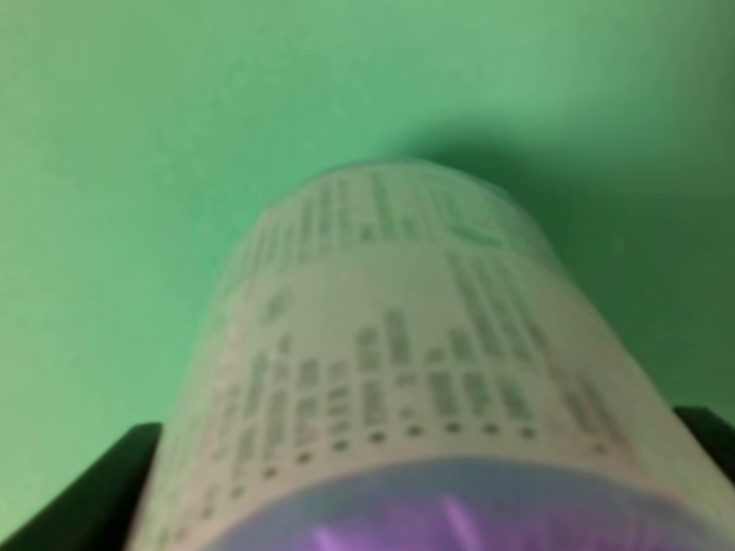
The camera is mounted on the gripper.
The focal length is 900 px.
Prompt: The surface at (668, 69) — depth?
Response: 22.6 cm

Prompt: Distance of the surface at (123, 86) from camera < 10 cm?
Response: No

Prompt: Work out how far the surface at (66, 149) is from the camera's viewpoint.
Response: 22.3 cm

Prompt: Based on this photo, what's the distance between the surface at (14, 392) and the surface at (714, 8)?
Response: 20.2 cm

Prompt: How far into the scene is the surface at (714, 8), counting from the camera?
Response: 22.3 cm

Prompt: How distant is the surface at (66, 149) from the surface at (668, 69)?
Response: 15.1 cm

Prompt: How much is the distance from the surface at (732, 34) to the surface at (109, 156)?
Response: 15.8 cm

